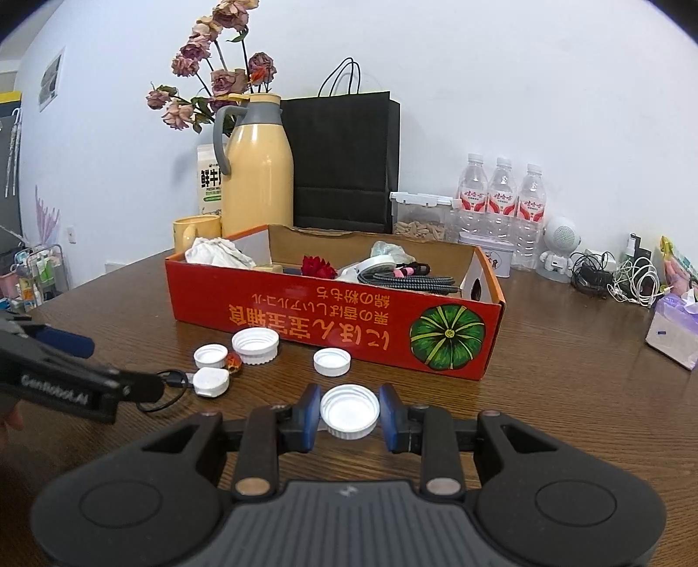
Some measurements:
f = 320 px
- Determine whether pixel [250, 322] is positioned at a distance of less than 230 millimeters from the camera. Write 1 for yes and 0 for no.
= 0
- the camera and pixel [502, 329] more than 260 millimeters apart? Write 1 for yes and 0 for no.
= 1
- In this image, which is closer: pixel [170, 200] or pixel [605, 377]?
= pixel [605, 377]
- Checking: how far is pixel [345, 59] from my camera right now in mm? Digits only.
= 587
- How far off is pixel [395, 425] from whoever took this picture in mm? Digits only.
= 97
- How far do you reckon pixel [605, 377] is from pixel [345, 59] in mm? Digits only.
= 792
